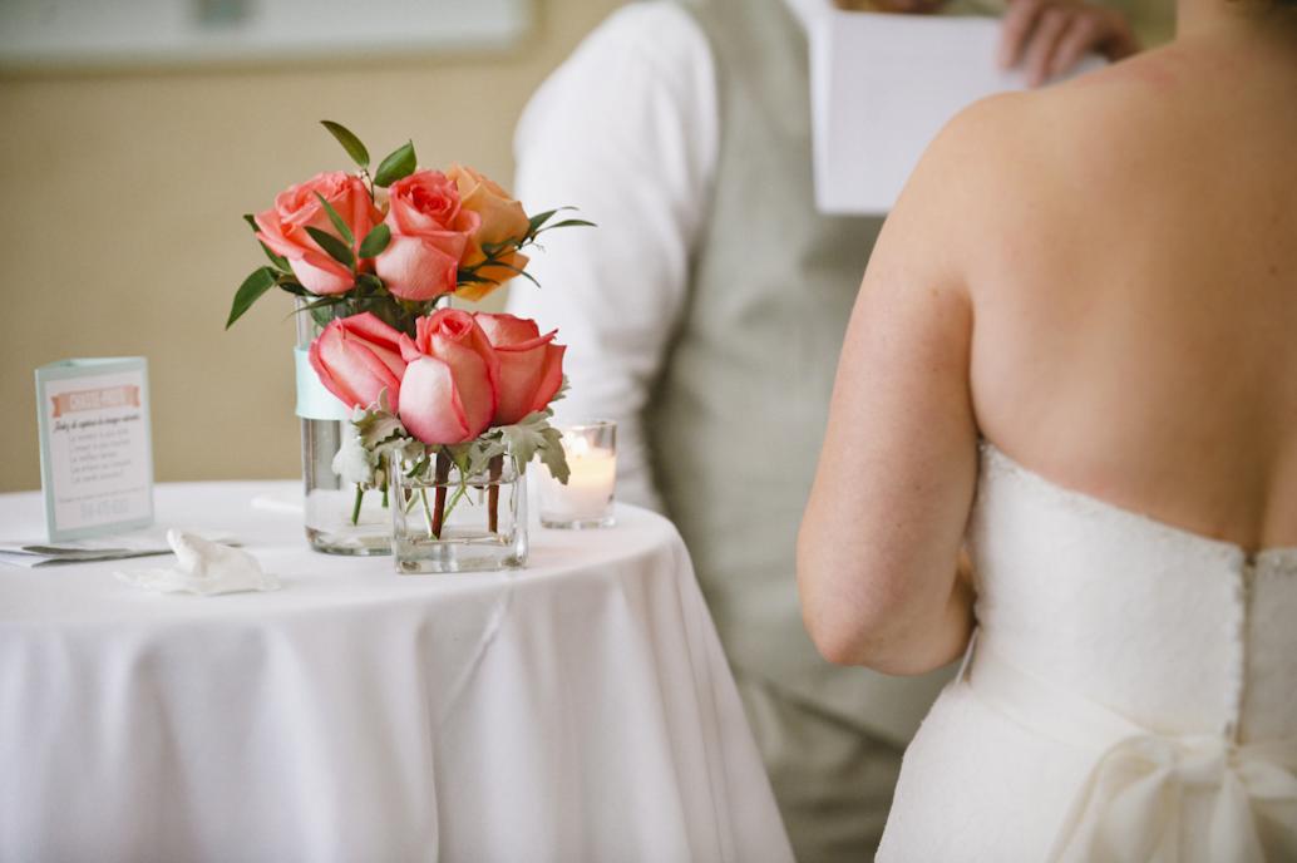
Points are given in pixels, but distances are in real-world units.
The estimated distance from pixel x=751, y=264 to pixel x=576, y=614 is 82 cm.
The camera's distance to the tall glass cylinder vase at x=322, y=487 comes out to 132 cm.
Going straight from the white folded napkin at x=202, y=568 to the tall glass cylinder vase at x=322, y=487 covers 14 cm.
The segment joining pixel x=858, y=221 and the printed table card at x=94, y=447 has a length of 91 cm.
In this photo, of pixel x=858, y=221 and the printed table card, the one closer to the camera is the printed table card.
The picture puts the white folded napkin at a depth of 120 cm.
